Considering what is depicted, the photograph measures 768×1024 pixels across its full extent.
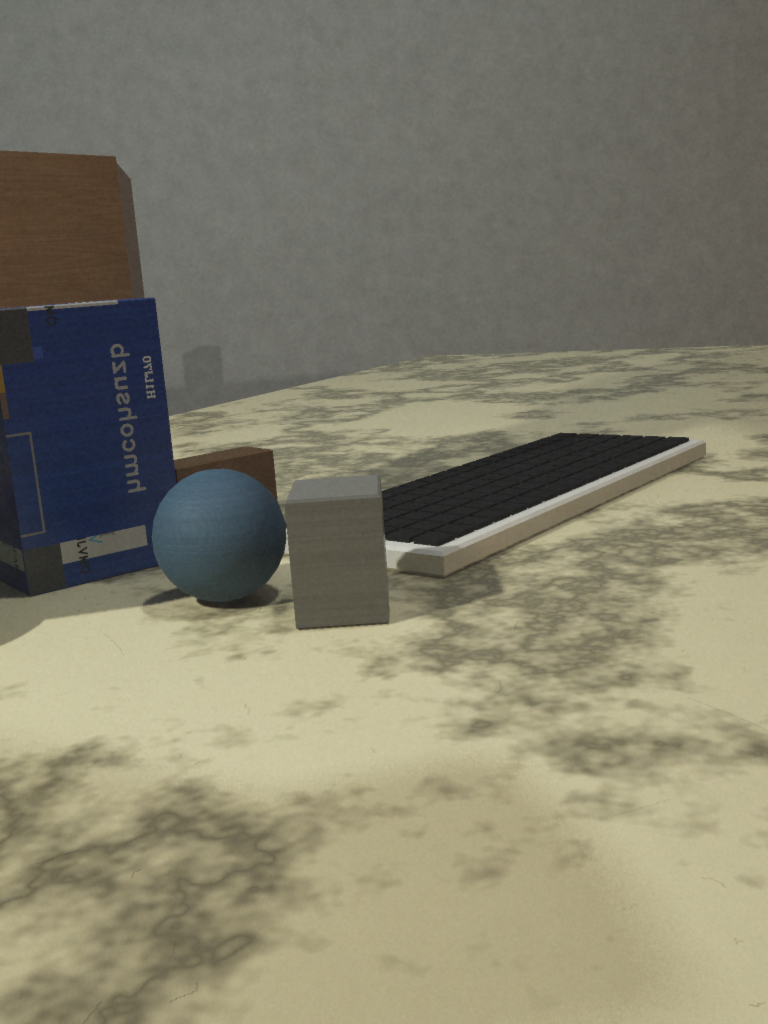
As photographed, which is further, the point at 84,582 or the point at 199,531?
the point at 84,582

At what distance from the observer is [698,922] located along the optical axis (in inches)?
9.97

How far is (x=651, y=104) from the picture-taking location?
4048 millimetres

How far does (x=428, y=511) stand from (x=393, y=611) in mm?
138

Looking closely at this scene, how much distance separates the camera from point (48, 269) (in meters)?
1.38

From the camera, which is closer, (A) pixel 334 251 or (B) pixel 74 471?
(B) pixel 74 471

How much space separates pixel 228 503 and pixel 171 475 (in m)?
0.12

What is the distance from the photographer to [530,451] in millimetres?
807

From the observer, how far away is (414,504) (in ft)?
2.14

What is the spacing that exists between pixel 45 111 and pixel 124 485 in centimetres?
359.4

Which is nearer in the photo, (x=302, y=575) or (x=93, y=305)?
(x=302, y=575)

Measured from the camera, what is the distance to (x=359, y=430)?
1103 millimetres

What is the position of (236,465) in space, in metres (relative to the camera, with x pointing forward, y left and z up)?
(0.655, 0.091, 0.029)

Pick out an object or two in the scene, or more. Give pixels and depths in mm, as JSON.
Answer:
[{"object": "keyboard", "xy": [517, 496], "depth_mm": 659}, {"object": "block", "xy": [337, 552], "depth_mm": 477}]

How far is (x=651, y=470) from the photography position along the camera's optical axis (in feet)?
2.44

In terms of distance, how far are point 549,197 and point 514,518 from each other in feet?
12.13

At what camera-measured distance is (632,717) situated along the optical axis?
0.37 meters

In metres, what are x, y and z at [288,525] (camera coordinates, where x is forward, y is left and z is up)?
(0.474, 0.042, -0.006)
